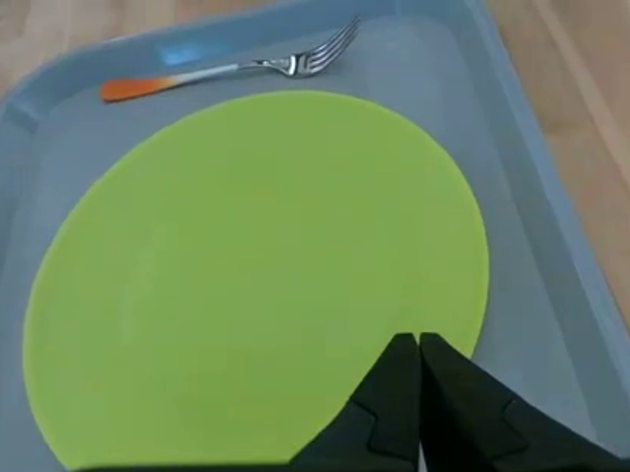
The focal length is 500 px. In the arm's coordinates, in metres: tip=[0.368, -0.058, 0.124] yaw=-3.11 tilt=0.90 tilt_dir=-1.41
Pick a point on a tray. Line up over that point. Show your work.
Tray: pixel (544, 183)
Where the gripper would land: (442, 464)
Gap right in the picture ≈ 0.063 m
Gap up in the picture ≈ 0.136 m
Picture right, in the arm's axes = (cos(yaw), sin(yaw)) = (cos(-3.11), sin(-3.11)) = (-1.000, -0.032)
Picture up, in the arm's axes = (-sin(yaw), cos(yaw)) = (0.032, -1.000)
Move = gap right × picture right + gap up × picture up = 0.063 × (-1.000, -0.032) + 0.136 × (0.032, -1.000) = (-0.059, -0.138) m
New position = tip + move = (0.368, -0.058) + (-0.059, -0.138) = (0.309, -0.196) m
Distance to move = √((-0.059)² + (-0.138)²) = 0.150 m
Already lined up (within 0.02 m)? 0.150 ≥ 0.02, so no
